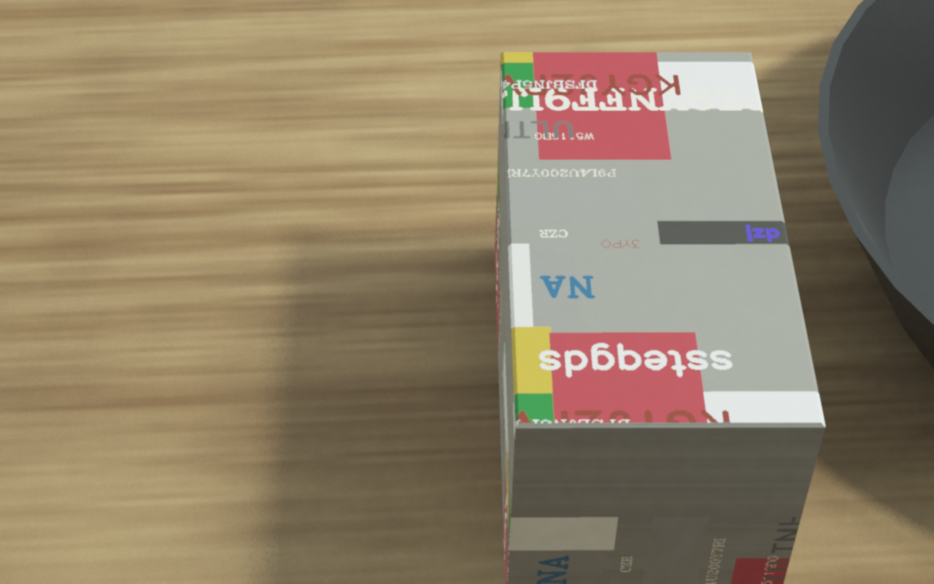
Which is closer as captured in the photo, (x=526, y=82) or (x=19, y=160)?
(x=526, y=82)

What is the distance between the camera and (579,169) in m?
0.42

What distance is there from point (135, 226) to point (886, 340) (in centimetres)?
22.8

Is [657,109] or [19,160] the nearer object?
[657,109]

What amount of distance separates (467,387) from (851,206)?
117 mm

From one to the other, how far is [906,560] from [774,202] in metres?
0.10

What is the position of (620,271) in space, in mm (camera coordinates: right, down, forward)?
(36, -5, 397)

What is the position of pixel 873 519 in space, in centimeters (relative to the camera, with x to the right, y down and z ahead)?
(10.7, 6.0, 44.3)

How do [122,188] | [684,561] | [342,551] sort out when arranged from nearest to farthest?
1. [684,561]
2. [342,551]
3. [122,188]

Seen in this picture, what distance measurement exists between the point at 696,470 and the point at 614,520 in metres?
0.03

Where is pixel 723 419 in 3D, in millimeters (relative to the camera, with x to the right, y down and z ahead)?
(56, 28, 367)

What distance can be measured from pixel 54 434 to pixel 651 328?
6.89 inches

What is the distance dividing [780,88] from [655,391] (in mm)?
219

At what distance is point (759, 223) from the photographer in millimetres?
409

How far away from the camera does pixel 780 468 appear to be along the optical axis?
377mm

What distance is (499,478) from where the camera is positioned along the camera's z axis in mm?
451

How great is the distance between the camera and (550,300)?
1.281ft

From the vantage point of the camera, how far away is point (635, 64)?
0.45 m

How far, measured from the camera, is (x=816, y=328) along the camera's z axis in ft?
1.60

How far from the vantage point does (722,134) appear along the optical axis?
431 millimetres

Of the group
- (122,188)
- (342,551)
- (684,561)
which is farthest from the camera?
(122,188)

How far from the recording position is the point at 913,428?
464mm

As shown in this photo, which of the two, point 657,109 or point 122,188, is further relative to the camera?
point 122,188
